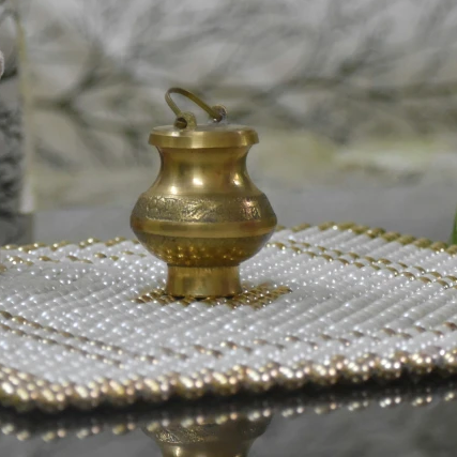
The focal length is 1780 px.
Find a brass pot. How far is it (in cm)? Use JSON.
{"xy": [203, 203], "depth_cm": 75.1}
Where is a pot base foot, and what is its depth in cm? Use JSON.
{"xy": [202, 282], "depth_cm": 76.5}
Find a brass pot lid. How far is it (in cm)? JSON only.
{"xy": [201, 132], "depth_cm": 75.3}
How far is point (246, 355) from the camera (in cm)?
66.9
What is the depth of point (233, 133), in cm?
75.8
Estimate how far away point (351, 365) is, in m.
0.663
